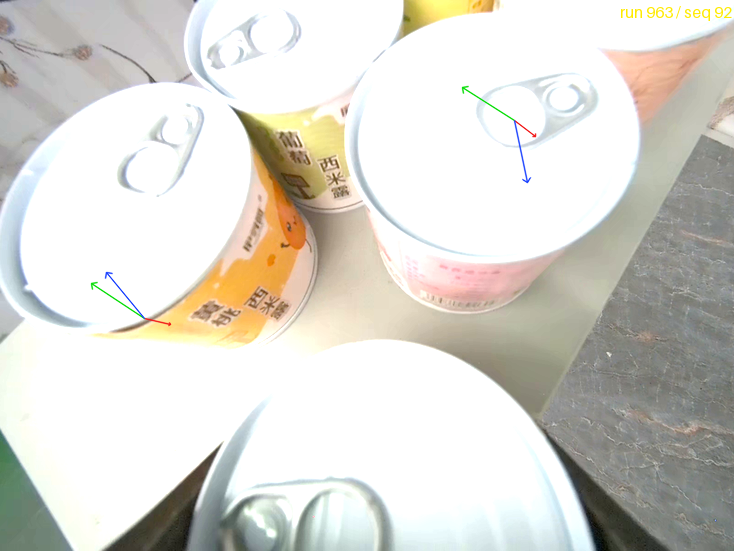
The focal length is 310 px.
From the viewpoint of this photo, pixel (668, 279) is 43.0 cm away.
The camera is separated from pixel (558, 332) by 12.0 cm.
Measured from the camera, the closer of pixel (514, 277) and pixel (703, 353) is pixel (514, 277).
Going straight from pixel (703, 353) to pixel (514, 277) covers 53.1 cm.
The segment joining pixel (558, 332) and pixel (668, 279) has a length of 48.1 cm.
